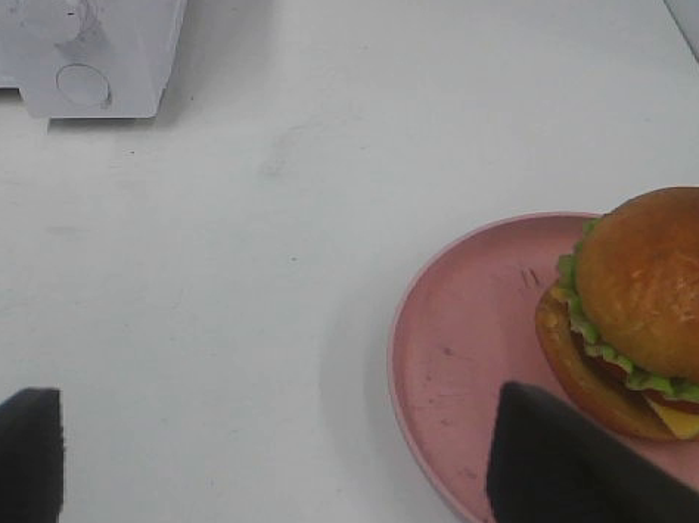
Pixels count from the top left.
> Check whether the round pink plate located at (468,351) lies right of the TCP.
Yes.
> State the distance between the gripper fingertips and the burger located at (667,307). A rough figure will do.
The fingertips are 26 centimetres from the burger located at (667,307).
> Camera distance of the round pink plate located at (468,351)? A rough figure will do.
I'd estimate 40 centimetres.
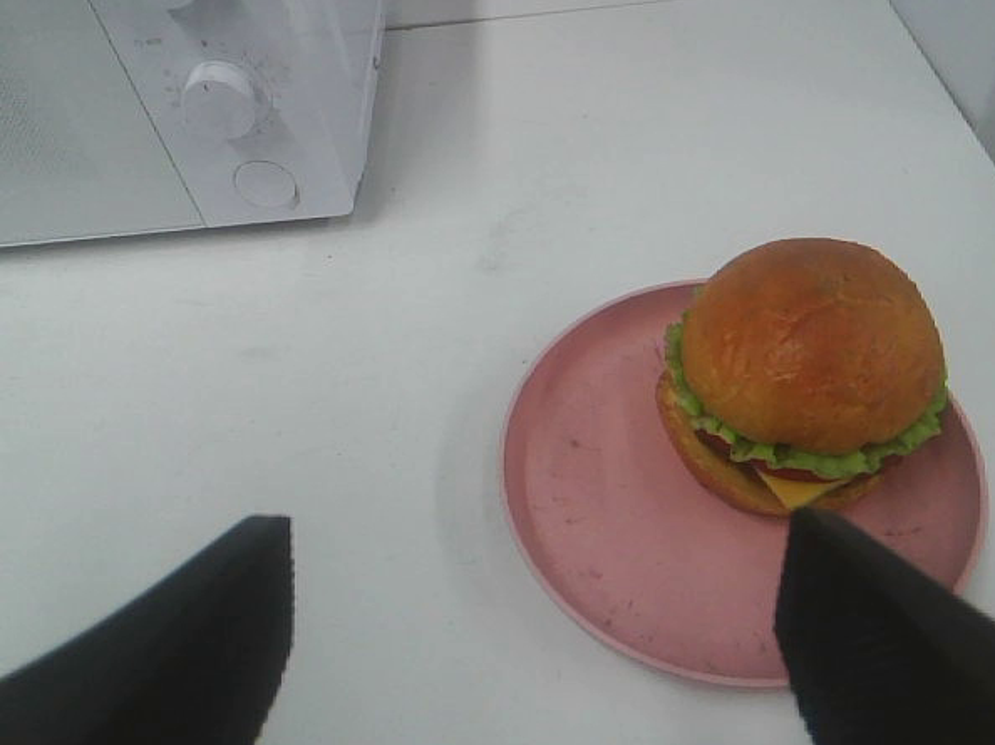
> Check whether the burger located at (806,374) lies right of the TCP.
Yes.
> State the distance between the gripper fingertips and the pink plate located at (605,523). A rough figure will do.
The fingertips are 28 centimetres from the pink plate located at (605,523).
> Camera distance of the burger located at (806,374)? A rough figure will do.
I'd estimate 32 centimetres.
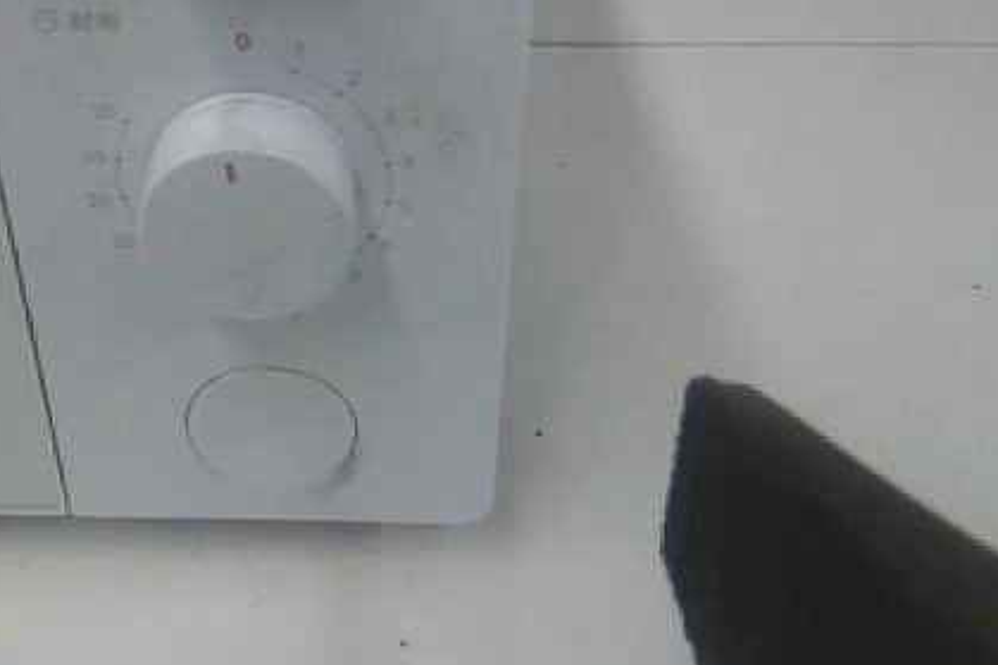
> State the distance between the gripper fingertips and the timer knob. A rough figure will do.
The fingertips are 8 centimetres from the timer knob.
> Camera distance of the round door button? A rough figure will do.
I'd estimate 25 centimetres.
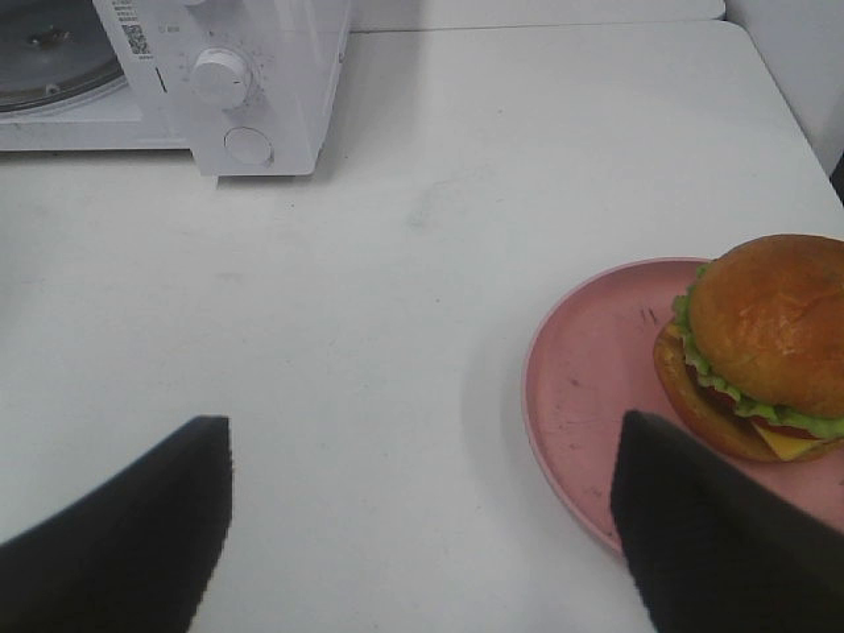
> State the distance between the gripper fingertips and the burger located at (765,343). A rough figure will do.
The fingertips are 26 centimetres from the burger located at (765,343).
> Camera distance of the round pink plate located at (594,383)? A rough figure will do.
I'd estimate 40 centimetres.
